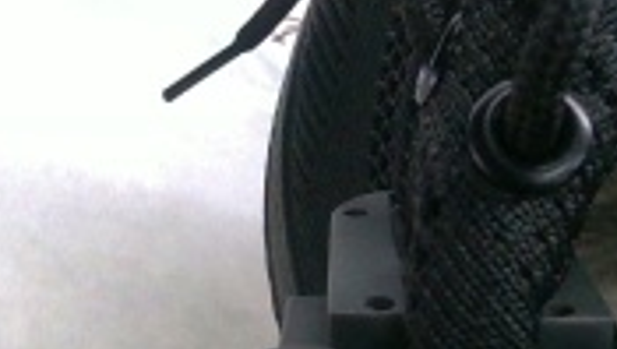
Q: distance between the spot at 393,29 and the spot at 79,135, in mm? Around 421 millimetres, point to point.
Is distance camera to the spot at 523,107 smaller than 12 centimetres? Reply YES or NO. YES
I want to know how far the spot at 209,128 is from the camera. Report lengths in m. 0.593 metres, roughly.
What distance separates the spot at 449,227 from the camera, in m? Around 0.082 metres.
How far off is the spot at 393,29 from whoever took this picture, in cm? Somewhere near 12.7 centimetres.
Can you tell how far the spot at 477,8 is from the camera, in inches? Close to 3.6 inches.
